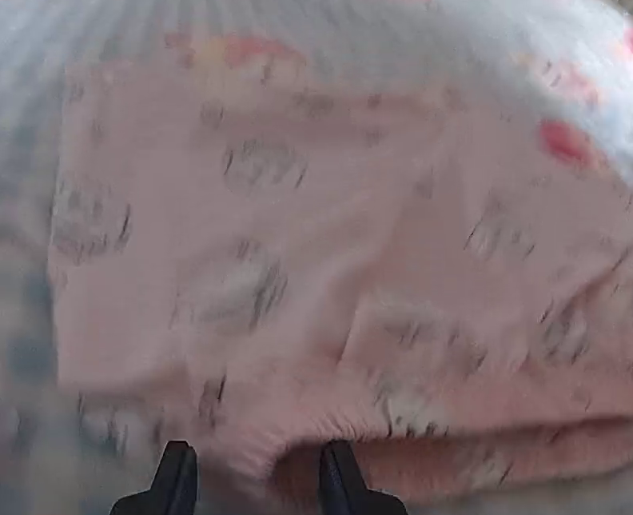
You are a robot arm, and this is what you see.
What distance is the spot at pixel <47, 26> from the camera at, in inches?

14.8in.

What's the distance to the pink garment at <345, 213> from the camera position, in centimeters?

22.1cm.

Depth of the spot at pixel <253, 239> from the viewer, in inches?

7.8in.

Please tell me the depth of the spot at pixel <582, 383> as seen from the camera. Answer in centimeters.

18.6cm.

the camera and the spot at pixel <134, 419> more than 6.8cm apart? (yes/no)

Yes.

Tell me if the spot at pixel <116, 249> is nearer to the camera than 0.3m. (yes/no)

Yes.

